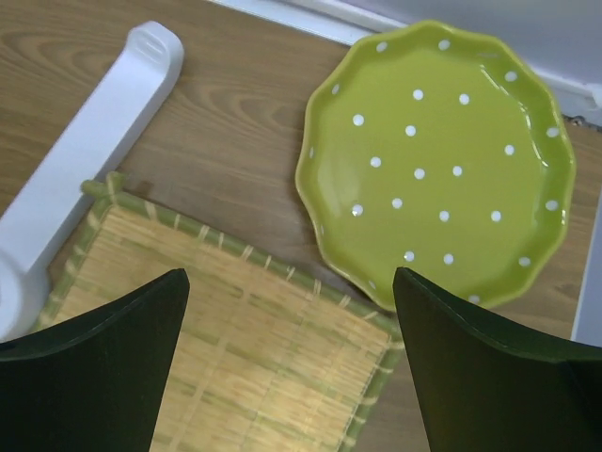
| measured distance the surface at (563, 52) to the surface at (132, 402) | 0.34 m |
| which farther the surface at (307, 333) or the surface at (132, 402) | the surface at (307, 333) |
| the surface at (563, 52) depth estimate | 0.27 m |
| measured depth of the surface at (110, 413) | 0.09 m |
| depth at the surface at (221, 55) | 0.24 m |
